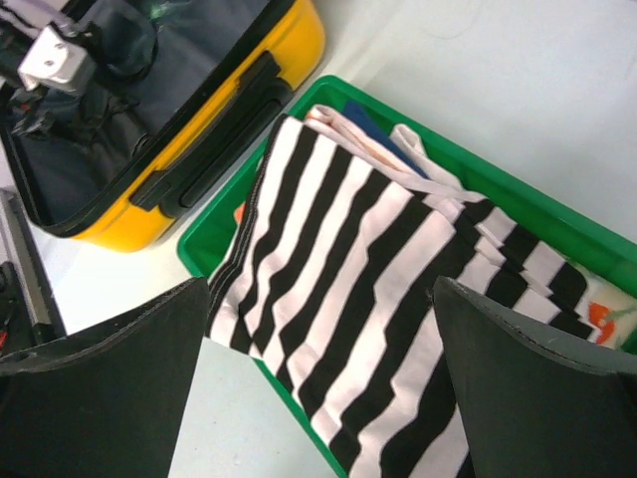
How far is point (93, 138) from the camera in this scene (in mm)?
586

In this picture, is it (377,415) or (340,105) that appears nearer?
(377,415)

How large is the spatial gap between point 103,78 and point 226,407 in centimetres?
43.2

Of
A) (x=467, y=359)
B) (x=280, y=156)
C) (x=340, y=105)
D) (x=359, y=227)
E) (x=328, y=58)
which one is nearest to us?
(x=467, y=359)

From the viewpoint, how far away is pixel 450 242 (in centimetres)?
23.1

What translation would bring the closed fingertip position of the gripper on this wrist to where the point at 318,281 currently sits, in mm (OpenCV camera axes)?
(-1, 18, 134)

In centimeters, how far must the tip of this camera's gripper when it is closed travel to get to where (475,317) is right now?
6.1

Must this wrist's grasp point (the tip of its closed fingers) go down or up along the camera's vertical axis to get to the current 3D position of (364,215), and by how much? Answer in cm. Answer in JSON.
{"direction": "up", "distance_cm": 3.0}

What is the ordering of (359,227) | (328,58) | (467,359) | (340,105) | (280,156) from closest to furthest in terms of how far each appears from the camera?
(467,359)
(359,227)
(280,156)
(340,105)
(328,58)

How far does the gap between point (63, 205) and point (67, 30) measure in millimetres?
203

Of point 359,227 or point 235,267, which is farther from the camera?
point 235,267

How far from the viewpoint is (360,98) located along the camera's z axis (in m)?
0.368

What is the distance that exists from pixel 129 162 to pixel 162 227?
0.107 metres

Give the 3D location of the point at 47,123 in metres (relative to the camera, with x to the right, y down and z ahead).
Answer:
(-0.289, -0.115, 0.400)

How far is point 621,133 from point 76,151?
2.285ft

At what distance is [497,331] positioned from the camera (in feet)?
0.309

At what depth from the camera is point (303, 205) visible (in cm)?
30.7

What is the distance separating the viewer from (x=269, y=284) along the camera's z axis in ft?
1.019

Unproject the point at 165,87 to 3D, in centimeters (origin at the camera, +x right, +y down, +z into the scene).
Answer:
(-23.6, -22.1, 57.9)

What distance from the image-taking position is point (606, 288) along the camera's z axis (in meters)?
0.263

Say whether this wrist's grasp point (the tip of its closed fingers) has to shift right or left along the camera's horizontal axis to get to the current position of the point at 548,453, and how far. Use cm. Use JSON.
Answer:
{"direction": "right", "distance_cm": 4.6}

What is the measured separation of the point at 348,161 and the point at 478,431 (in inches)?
8.27

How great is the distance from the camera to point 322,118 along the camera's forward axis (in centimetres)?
32.1

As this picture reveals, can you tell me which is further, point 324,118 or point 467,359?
point 324,118

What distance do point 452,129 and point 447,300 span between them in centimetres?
29.6

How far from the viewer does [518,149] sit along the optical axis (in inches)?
13.82

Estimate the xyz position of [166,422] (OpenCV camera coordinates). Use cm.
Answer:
(-4.5, 5.4, 10.8)
